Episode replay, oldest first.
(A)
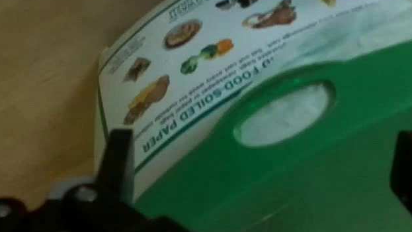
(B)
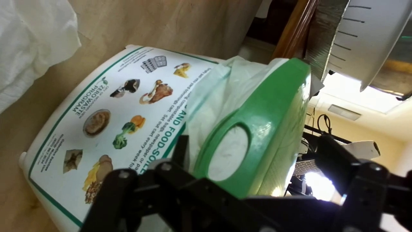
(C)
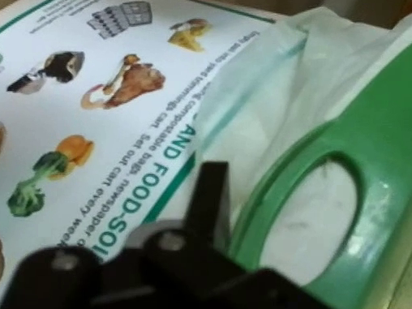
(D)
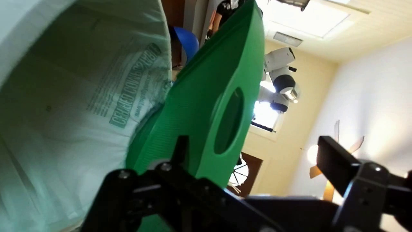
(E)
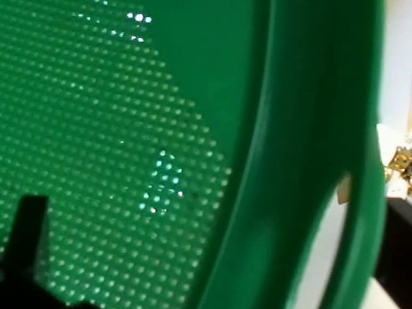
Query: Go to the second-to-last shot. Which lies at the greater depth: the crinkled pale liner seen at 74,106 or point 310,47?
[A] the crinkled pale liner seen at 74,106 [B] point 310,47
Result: B
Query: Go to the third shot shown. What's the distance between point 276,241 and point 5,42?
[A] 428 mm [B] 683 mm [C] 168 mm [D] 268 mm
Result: C
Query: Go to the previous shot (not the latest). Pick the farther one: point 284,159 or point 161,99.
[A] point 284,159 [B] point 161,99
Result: A
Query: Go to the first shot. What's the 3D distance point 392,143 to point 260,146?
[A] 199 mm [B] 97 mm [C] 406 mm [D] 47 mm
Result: D
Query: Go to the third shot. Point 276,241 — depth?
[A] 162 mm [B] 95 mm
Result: A
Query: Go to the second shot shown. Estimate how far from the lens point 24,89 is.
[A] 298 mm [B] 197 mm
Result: B
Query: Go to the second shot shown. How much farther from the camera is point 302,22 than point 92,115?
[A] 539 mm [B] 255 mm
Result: B
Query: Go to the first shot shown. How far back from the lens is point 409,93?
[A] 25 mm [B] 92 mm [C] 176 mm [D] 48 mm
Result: C
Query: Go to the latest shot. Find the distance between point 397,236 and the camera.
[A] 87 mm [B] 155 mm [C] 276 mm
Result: B
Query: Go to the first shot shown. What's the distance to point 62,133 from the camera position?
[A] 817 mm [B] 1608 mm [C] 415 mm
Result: C
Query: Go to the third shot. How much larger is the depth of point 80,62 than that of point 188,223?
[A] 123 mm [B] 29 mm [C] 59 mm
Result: A
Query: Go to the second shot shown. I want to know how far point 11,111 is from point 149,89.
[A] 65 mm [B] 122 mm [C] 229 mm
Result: B
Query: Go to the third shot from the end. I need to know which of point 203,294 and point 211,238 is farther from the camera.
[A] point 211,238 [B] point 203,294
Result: A
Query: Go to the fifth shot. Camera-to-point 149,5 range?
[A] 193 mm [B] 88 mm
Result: A
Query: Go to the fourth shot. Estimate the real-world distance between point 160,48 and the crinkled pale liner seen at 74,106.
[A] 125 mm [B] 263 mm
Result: A
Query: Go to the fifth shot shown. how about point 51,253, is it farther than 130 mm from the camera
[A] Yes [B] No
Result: A
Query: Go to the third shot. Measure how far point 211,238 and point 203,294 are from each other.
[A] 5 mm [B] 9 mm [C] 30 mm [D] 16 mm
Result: C
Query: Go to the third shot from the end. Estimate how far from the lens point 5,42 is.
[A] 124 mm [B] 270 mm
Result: B
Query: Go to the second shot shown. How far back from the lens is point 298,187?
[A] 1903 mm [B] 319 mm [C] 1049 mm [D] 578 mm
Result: A
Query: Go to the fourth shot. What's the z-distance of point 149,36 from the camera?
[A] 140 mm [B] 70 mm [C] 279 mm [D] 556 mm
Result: C
